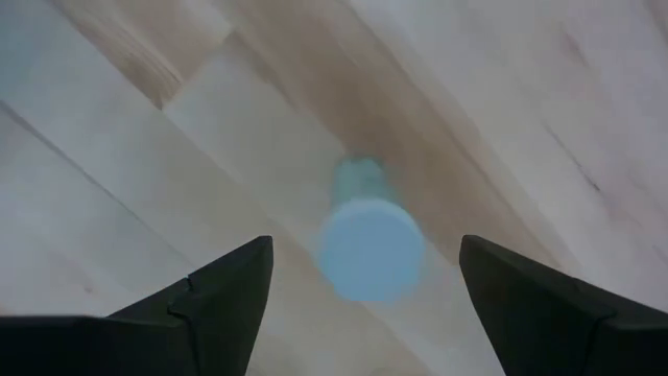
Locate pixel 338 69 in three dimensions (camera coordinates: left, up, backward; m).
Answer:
(-0.001, 0.044, -0.124)

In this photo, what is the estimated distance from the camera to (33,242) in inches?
5.92

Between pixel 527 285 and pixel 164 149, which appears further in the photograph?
pixel 164 149

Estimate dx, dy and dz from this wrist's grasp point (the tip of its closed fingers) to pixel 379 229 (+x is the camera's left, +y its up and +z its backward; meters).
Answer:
(0.000, 0.010, 0.032)

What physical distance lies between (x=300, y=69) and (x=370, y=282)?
82 millimetres

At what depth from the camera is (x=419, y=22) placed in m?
0.118

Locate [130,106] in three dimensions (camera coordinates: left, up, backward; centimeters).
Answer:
(7.9, 3.2, -13.0)

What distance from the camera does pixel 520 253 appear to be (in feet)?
0.484

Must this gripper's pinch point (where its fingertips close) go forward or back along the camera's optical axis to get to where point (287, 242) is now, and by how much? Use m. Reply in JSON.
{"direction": "forward", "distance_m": 0.039}

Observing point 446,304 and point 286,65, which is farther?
point 446,304

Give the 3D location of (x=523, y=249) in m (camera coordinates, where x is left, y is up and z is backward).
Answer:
(-0.082, -0.026, -0.147)

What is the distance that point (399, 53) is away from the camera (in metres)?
0.122

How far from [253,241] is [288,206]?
44 mm

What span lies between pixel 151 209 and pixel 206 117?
4.8 cm

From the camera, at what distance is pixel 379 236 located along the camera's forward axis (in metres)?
0.078

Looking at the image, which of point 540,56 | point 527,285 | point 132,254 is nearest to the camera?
point 527,285

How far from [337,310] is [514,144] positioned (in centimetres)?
10.5

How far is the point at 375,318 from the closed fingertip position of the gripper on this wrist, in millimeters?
67

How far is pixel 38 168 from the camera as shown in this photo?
0.139 m

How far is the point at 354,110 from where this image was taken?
12.9cm

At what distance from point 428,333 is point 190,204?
0.410 ft

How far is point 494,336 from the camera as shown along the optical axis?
8.8cm

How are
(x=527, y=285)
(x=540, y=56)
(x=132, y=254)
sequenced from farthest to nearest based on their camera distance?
(x=132, y=254), (x=540, y=56), (x=527, y=285)

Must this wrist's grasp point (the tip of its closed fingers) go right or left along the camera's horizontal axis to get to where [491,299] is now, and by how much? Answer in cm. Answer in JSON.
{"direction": "right", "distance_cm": 3.1}

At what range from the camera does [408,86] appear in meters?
0.126

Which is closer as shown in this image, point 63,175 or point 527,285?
point 527,285

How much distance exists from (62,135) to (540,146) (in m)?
0.190
